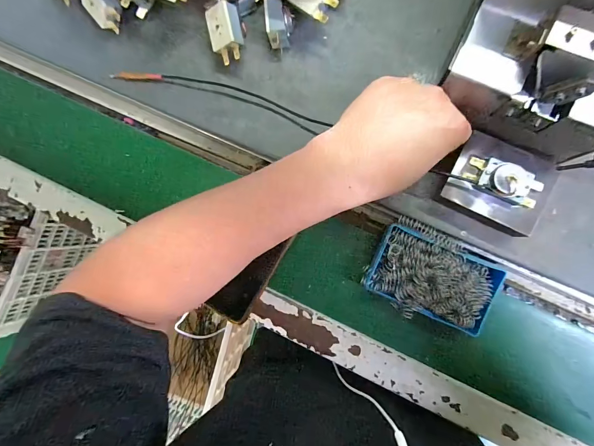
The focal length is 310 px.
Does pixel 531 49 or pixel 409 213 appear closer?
pixel 531 49

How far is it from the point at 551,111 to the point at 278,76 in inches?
9.33

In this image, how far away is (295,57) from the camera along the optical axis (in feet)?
1.05

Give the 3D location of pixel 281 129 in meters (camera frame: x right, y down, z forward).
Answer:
(-0.015, -0.094, 0.314)

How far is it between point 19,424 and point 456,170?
335 millimetres

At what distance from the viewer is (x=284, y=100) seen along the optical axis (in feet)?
1.03

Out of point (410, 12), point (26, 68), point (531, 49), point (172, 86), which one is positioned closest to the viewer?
point (531, 49)

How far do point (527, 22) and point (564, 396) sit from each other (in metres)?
0.34

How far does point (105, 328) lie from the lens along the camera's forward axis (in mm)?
210

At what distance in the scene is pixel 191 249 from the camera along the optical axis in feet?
0.74

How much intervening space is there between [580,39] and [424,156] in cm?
11.1

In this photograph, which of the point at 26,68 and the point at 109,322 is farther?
the point at 26,68

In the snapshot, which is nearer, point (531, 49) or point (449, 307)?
point (531, 49)

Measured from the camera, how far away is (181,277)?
0.23 meters

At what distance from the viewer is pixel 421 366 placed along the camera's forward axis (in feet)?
1.05

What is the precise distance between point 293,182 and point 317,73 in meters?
0.16

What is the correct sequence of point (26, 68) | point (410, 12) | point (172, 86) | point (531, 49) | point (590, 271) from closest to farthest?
point (531, 49), point (590, 271), point (410, 12), point (172, 86), point (26, 68)

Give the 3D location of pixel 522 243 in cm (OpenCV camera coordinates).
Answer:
(20.4, 1.9, 27.6)

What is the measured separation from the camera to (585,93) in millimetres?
192

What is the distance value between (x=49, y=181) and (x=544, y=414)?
0.62 metres

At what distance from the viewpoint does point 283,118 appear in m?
0.31

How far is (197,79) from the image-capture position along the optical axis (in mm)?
329

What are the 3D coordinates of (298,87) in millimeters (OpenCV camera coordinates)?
(1, -138, 316)
